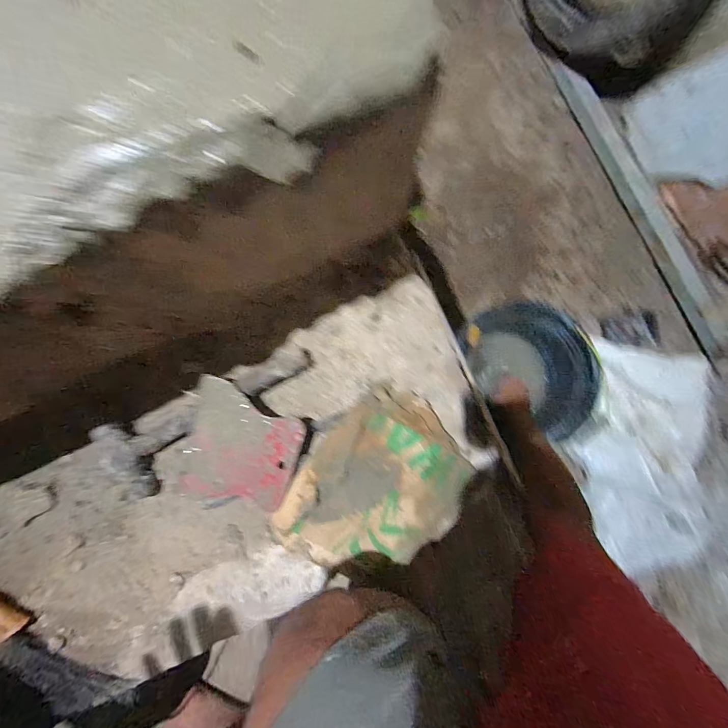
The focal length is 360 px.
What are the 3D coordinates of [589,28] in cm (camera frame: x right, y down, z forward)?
(54.6, -81.3, 86.4)

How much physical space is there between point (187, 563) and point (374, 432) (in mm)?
242

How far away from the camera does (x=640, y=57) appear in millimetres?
802

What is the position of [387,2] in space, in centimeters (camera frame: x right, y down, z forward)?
(1.0, -15.8, 15.6)

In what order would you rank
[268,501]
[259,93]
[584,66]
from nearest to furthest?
[259,93] → [268,501] → [584,66]

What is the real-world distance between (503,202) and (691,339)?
21.10 inches

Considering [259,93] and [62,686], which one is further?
[62,686]

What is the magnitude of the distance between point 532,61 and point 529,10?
10.7 cm

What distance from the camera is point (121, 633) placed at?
369 millimetres

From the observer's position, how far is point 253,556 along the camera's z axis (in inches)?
14.53

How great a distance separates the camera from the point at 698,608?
809 mm

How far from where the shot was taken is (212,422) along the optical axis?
0.35 meters

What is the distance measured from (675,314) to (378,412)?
874 millimetres

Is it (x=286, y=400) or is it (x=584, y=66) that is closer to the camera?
(x=286, y=400)

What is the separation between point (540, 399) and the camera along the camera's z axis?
84.1 centimetres

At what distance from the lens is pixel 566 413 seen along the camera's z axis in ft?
2.60

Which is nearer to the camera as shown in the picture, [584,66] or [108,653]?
[108,653]

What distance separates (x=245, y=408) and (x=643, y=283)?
3.116ft

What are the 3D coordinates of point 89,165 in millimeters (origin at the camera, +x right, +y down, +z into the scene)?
(-116, -84, 151)

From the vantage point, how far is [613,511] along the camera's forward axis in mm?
818

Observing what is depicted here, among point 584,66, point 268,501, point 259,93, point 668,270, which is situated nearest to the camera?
point 259,93

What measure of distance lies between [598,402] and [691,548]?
41.7cm

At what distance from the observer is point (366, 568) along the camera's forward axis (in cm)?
37.1
